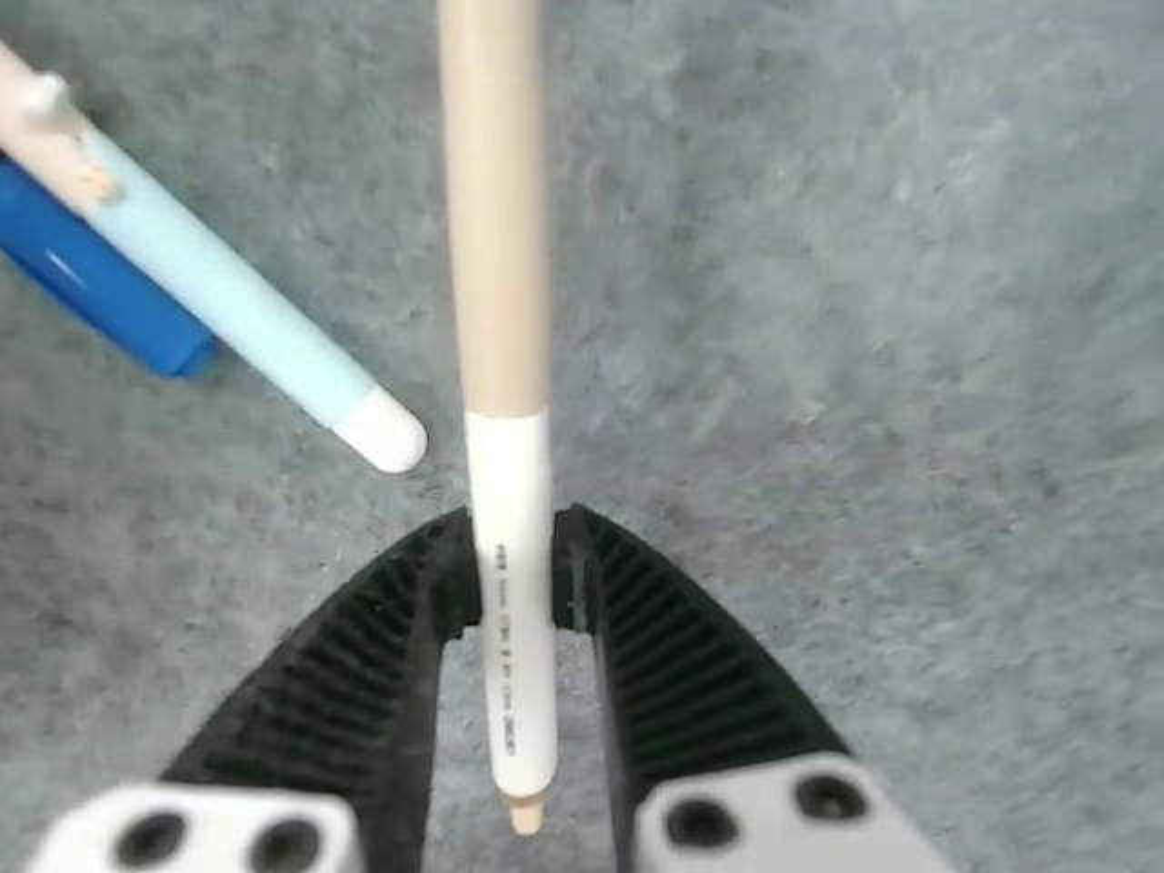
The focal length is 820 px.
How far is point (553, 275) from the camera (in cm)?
13.9
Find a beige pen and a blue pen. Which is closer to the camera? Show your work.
Beige pen: pixel (495, 273), depth ~ 10.3 cm
Blue pen: pixel (110, 280), depth ~ 13.0 cm
Compare the depths: 10.3 < 13.0
Closer to the camera: beige pen
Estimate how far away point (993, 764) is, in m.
0.179
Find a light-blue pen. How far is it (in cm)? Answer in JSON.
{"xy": [239, 310], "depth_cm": 13.3}
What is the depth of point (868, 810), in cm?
7.3
